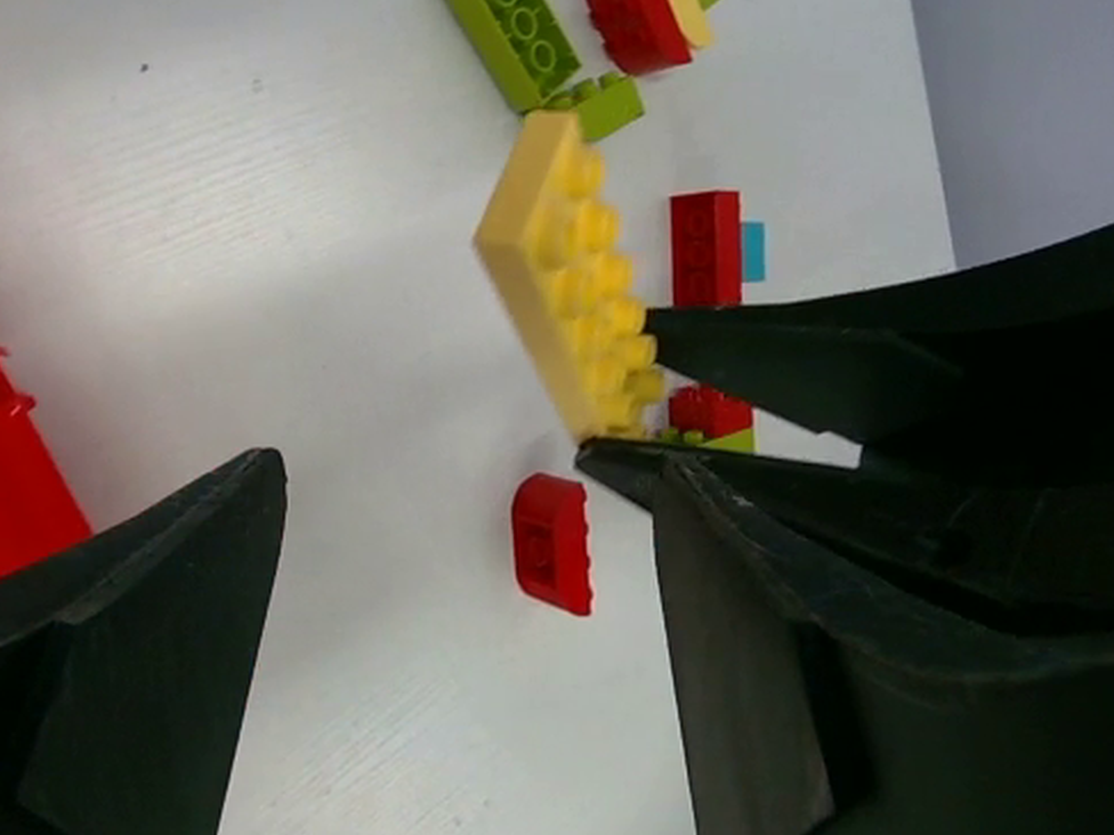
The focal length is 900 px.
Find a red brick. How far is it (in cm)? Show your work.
Position in the image: (553, 541)
Endpoints: (546, 475), (555, 605)
Size in pixels = sqrt((555 - 546)^2 + (605 - 475)^2) = 130 px
True size: about 5.8 cm
Distance from the camera = focal length * true size / size in pixels = 900 * 5.8 / 130 = 40.2 cm
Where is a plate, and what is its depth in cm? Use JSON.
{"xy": [574, 277], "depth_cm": 16.6}
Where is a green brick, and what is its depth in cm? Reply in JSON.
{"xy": [512, 26], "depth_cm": 37.7}
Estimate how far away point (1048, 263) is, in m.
0.182
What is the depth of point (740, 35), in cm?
49.9
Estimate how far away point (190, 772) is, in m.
0.107
